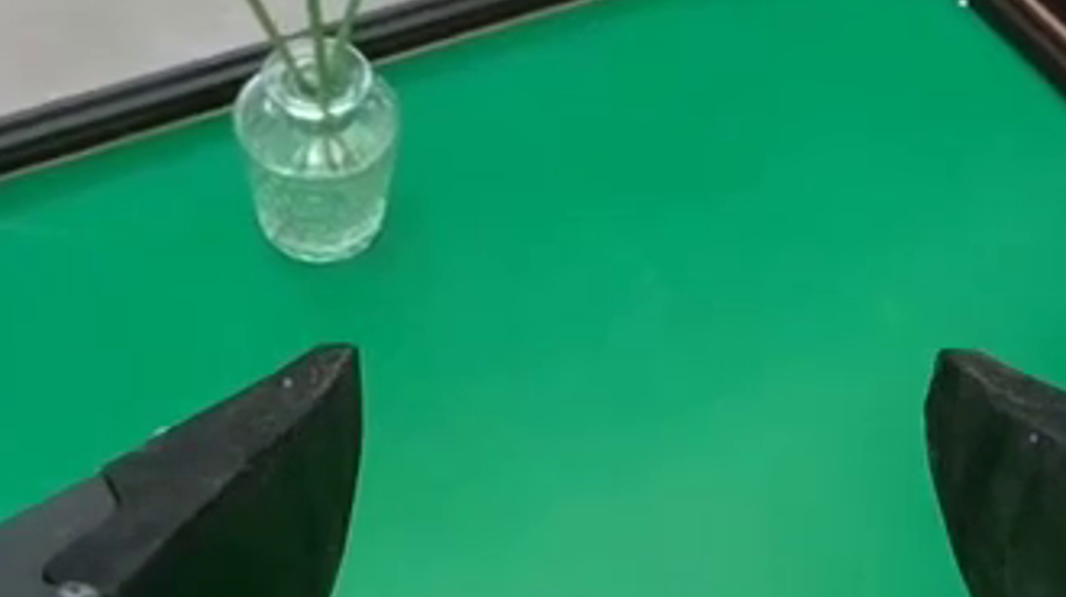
**Question:** Is the far-centre vase too wide to fit between gripper fingers that open to 0.038 m?
**Answer:** Yes

**Question:** Which way, right or left, should the far-centre vase be shifted to be centred horizontally in the image?
**Answer:** Right

